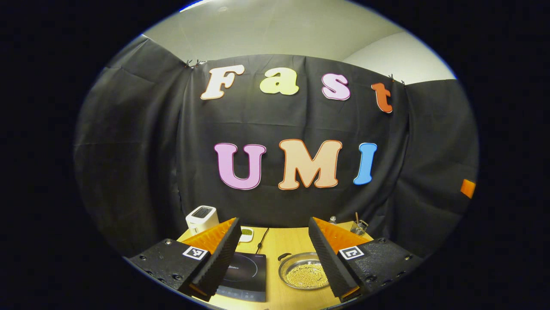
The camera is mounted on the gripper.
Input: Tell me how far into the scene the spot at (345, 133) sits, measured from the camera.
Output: About 0.712 meters.
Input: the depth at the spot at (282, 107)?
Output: Maybe 0.713 meters.
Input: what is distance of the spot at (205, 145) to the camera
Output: I'd say 0.730 meters.
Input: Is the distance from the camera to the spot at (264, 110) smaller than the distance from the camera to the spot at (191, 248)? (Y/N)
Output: N
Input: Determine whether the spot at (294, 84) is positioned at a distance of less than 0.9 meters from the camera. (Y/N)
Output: Y
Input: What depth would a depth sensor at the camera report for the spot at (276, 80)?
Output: Roughly 0.696 meters.
